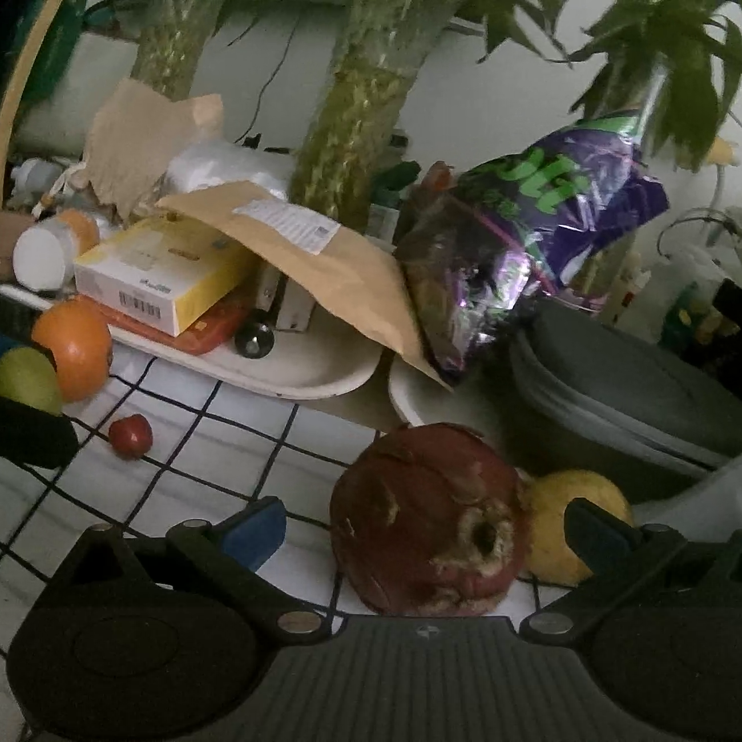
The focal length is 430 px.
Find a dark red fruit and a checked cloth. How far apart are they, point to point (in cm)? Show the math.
Dark red fruit: pixel (430, 520), depth ≈ 12.5 cm
Checked cloth: pixel (164, 474), depth ≈ 16.8 cm
Offset across the image ≈ 12.2 cm
Depth offset = 16.8 − 12.5 = 4.3 cm
Total distance = √(offset across the image² + depth offset²) = √(12.2² + 4.3²) = 12.9 cm
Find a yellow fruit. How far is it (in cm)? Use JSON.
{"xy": [552, 523], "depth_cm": 17.6}
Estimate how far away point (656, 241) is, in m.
0.765
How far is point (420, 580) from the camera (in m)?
0.123
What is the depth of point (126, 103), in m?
0.214
